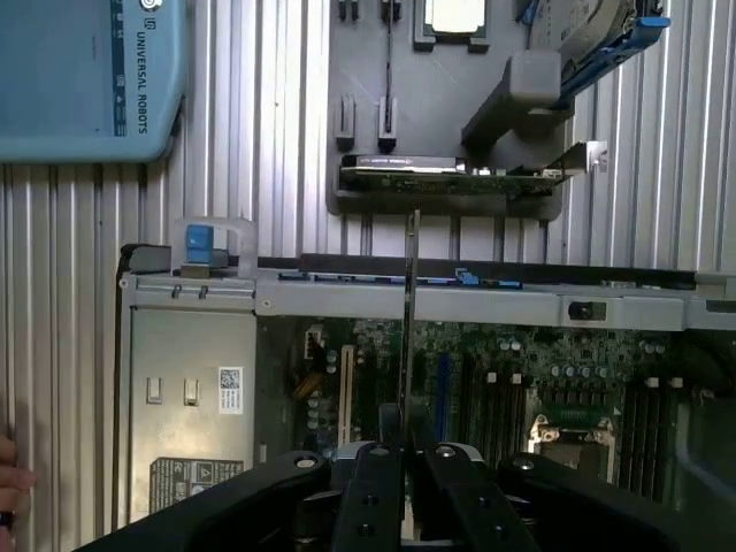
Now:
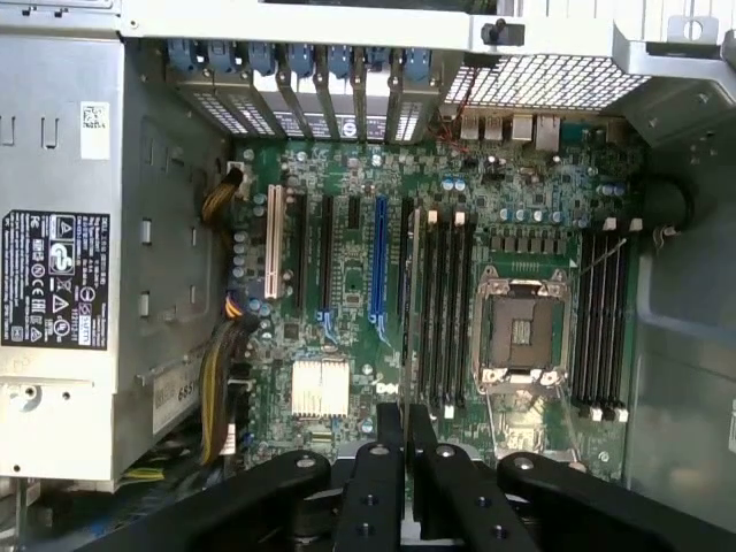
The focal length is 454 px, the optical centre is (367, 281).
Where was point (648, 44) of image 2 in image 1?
[708, 302]
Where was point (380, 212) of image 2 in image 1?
[442, 369]
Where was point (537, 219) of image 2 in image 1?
[585, 375]
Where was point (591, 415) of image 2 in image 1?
hidden
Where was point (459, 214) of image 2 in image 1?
[516, 375]
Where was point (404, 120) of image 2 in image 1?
hidden
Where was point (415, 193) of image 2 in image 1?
[474, 350]
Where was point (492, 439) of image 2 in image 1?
out of view
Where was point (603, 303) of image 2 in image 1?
[644, 446]
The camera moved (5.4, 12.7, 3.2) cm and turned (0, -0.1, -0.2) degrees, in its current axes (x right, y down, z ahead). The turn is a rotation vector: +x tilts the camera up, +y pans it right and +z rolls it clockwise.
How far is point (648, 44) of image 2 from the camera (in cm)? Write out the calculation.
Match in image 1: (708, 302)
Lens distortion: small
Corrected for the turn = (708, 302) rotated by (0, 0.1, 0.2) degrees = (709, 303)
Parallax in y = 303 - 44 = 259 px
Pixels from centre = 303 - 281 = 22 px
Depth = (focal length * move down - pixels from centre * move ahead) / parallax = (454 * 12.7 - 22 * 3.2) / 259 = (5765.8 - 70.4) / 259 = 5695.4 / 259 = 22.0 cm
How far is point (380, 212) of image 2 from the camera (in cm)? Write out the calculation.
Match in image 1: (442, 369)
Lens distortion: small
Corrected for the turn = (442, 369) rotated by (0, 0.1, 0.2) degrees = (443, 369)
Parallax in y = 369 - 212 = 157 px
Pixels from centre = 369 - 281 = 88 px
Depth = (focal length * move down - pixels from centre * move ahead) / parallax = (454 * 12.7 - 88 * 3.2) / 157 = (5765.8 - 281.6) / 157 = 5484.2 / 157 = 34.9 cm
